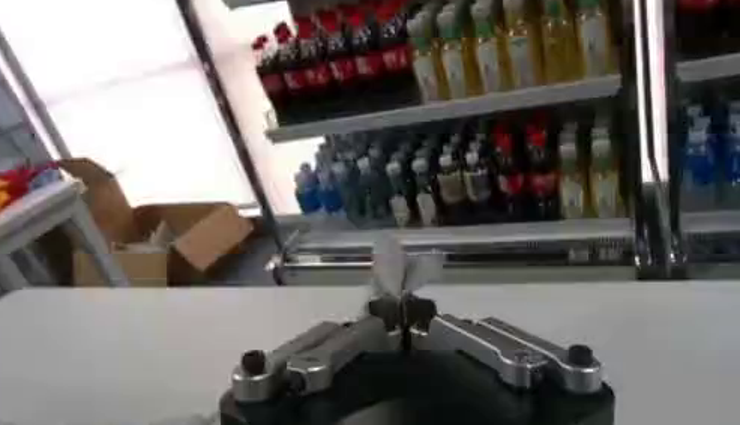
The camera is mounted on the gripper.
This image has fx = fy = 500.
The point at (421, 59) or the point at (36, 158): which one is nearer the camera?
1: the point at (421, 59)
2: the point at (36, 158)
1: the point at (421, 59)
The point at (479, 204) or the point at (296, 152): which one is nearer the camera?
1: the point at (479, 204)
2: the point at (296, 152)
1: the point at (479, 204)
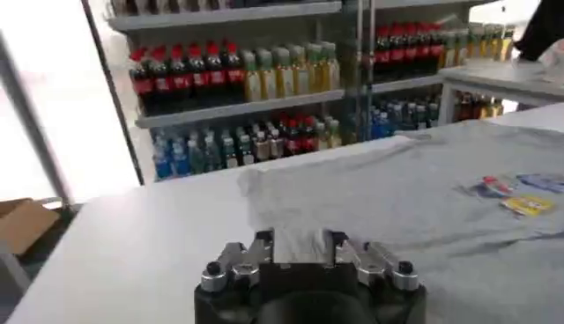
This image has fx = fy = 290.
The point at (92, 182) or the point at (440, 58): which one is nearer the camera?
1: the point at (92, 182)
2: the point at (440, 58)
2: the point at (440, 58)
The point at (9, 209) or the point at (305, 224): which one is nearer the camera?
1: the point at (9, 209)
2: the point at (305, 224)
2: the point at (305, 224)
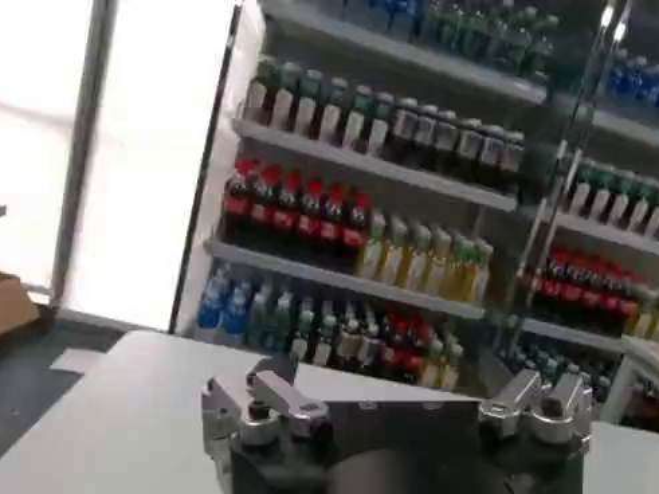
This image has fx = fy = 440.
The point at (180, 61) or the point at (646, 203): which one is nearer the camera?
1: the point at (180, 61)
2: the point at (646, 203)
2: the point at (646, 203)
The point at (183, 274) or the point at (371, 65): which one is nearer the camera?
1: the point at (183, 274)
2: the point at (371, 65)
1: the point at (183, 274)
